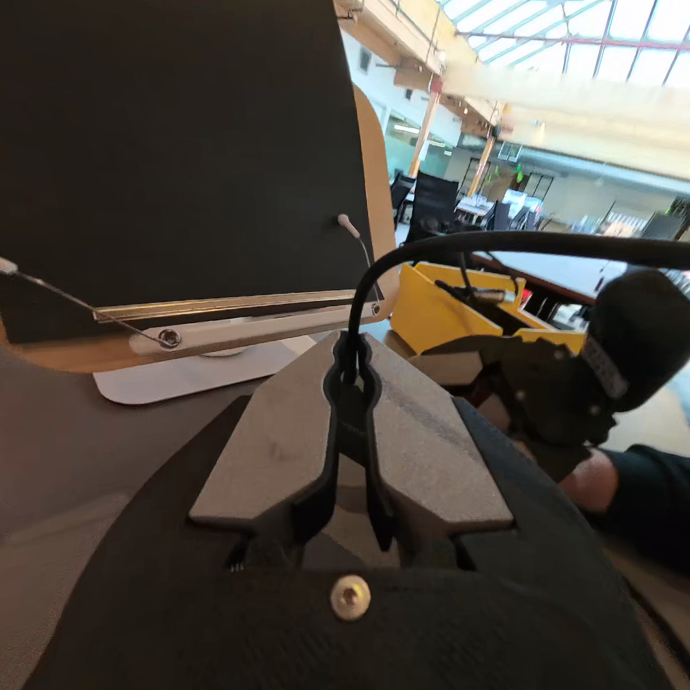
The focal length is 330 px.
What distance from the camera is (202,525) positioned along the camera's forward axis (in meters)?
0.062

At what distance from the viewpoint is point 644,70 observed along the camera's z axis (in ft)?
15.622

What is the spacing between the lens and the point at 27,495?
19.4cm

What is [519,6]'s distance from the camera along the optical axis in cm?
506.0

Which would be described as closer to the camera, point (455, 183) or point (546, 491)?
point (546, 491)

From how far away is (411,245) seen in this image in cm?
9.0

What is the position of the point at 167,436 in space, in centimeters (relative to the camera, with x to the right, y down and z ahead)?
(-13.3, 7.0, 25.2)

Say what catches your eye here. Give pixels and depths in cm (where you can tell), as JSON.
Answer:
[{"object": "black board", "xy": [150, 118], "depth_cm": 21.6}, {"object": "yellow bin", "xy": [433, 307], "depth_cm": 42.6}, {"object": "white stand", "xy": [180, 380], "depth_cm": 30.7}, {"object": "black cable", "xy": [558, 247]}]

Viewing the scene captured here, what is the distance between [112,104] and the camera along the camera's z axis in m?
0.203

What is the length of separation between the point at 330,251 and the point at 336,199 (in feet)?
0.169

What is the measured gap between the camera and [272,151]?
27.7cm

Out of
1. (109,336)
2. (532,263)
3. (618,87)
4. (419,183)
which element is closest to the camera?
(109,336)

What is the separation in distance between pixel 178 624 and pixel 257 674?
13 mm

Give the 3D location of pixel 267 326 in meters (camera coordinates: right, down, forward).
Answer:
(-0.055, -0.013, 0.245)

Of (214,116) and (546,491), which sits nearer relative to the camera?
(546,491)

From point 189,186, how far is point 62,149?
0.064m

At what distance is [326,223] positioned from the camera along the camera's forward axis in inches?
12.32

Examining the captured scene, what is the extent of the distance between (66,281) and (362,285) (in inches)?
6.47
